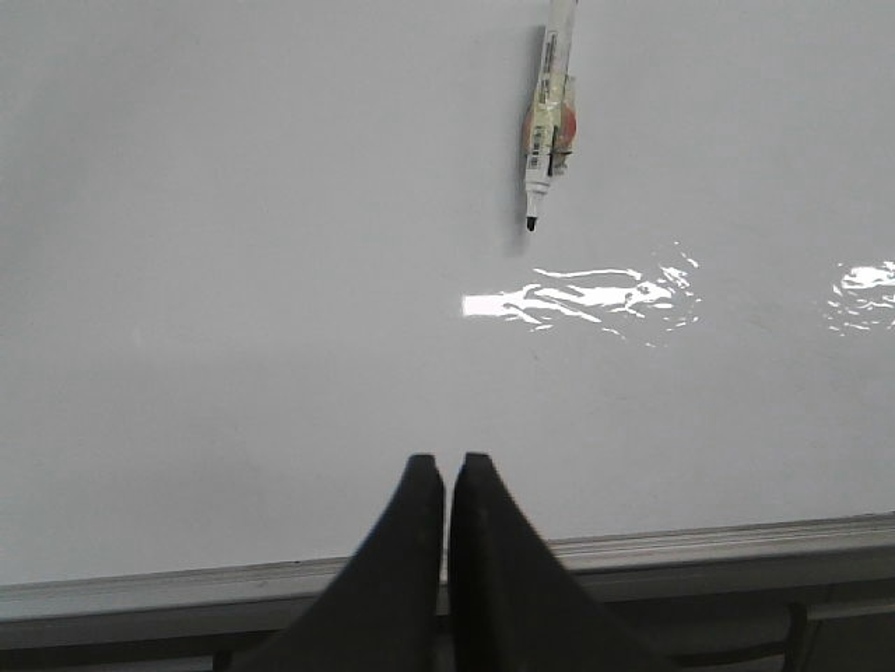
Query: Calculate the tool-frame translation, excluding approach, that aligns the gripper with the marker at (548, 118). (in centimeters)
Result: 5.9cm to the right and 3.7cm up
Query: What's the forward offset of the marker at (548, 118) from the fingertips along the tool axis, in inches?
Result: 11.4in
